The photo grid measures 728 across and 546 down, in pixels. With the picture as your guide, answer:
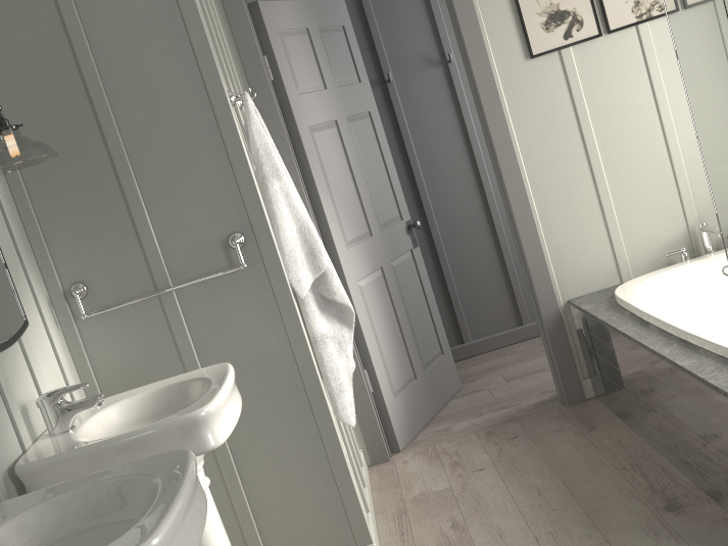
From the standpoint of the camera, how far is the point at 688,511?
2853 mm

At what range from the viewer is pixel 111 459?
2181 millimetres

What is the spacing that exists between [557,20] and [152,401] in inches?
94.0

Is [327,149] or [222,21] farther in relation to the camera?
[327,149]

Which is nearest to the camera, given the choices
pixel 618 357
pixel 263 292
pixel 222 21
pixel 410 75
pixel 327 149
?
pixel 263 292

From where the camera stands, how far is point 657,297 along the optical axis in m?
3.76

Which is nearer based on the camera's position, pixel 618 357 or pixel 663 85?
pixel 618 357

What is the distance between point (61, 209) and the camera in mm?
2887

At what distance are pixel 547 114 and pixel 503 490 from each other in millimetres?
1613

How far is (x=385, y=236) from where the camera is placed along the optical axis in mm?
4433

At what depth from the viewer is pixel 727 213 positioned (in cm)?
226

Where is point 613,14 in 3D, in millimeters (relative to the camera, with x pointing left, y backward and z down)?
(-1049, -3889, -1087)

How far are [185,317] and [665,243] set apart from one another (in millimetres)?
2216

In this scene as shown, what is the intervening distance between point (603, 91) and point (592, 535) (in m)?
1.95

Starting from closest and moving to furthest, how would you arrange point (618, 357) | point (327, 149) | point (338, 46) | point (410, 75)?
point (618, 357) < point (327, 149) < point (338, 46) < point (410, 75)

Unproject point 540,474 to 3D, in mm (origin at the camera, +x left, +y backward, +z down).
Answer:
(-672, -3458, 768)

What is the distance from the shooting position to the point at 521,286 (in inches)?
211

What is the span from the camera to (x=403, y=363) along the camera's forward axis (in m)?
4.34

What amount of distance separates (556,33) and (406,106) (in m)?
1.44

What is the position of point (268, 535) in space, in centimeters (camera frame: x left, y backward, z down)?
(33, -306, 90)

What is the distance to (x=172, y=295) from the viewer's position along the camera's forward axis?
293 centimetres

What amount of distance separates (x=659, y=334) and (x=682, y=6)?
1342 mm

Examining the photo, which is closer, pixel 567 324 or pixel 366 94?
pixel 567 324
